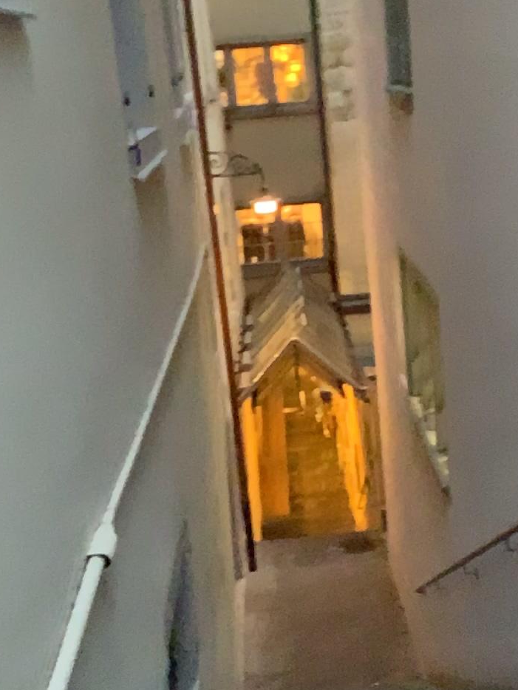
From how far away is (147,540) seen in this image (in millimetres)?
4440

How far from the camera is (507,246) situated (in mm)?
4640

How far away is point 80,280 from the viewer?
3.79m

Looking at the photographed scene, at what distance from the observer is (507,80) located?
171 inches

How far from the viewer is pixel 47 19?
3538mm
